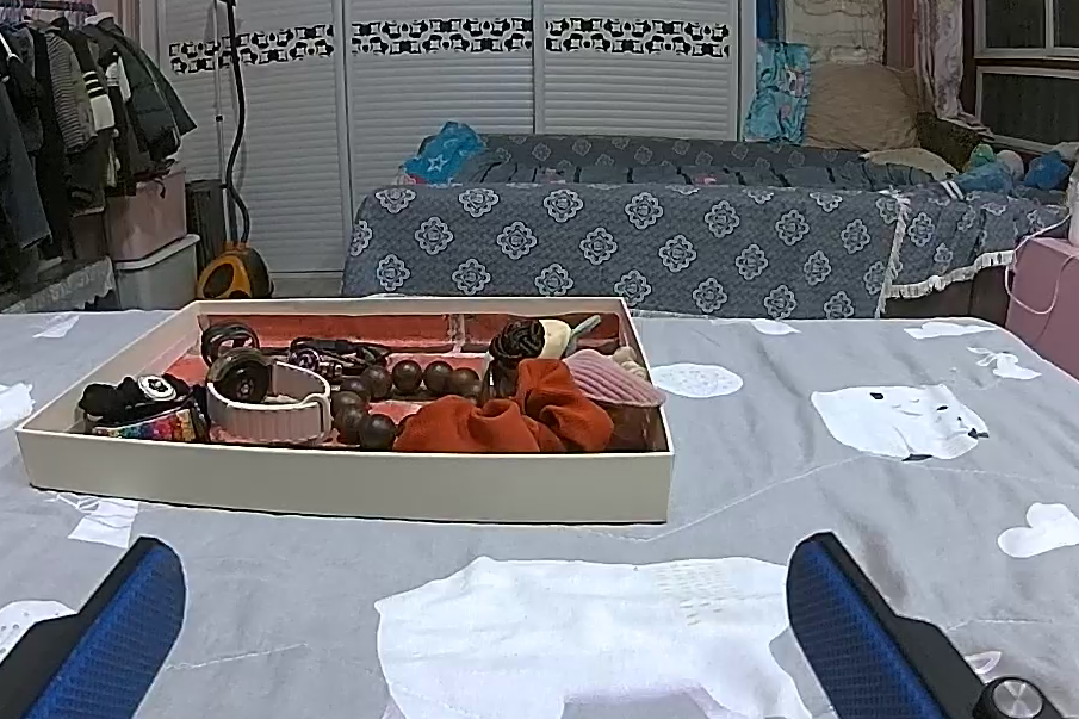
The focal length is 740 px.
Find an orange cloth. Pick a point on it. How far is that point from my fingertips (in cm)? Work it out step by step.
Where the fingertips would meet: at (483, 541), depth ~ 12.9 cm
Orange cloth: at (549, 415), depth ~ 33.2 cm
Forward = object depth - fingertip depth = 33.2 - 12.9 = 20.3 cm
Right of the fingertips ~ 3.1 cm
Down from the fingertips ~ -0.1 cm
Straight-line distance = sqrt(forward**2 + right**2 + down**2) = sqrt(20.3**2 + 3.1**2 + (-0.1)**2) = 20.5 cm
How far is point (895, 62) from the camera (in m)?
3.182
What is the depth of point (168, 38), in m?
3.343
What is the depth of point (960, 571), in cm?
24.3
